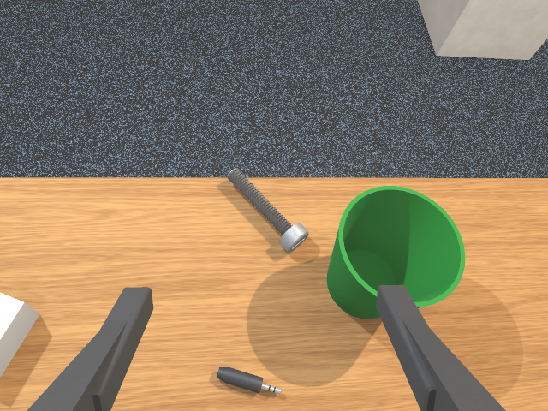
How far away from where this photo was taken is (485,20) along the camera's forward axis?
1.409 meters

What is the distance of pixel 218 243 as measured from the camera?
0.348 meters

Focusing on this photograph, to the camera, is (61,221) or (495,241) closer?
(61,221)

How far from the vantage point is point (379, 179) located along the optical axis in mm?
398

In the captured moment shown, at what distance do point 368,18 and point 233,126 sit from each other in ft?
2.284

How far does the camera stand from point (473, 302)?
355 mm

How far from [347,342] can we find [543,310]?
0.168 metres

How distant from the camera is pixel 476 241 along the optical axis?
38.2 cm

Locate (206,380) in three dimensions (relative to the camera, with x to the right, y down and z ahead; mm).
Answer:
(-46, 119, 301)

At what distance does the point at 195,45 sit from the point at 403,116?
0.689 meters

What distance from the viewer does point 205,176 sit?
3.895 ft

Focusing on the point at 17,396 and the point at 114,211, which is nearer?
the point at 17,396

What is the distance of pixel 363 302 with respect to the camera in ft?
0.940

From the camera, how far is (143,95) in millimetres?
1284

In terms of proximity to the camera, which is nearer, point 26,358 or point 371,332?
point 26,358

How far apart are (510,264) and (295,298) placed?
7.43 inches

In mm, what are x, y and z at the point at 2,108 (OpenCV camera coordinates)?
(-731, -262, 1200)
